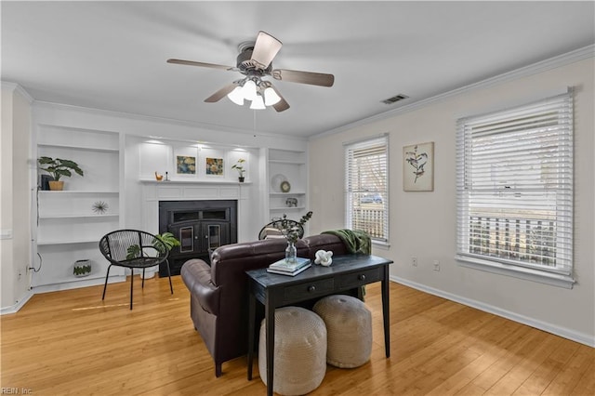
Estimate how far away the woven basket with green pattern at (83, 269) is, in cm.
394.3
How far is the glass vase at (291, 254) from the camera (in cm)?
202.9
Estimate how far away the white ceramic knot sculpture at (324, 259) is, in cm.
212.3
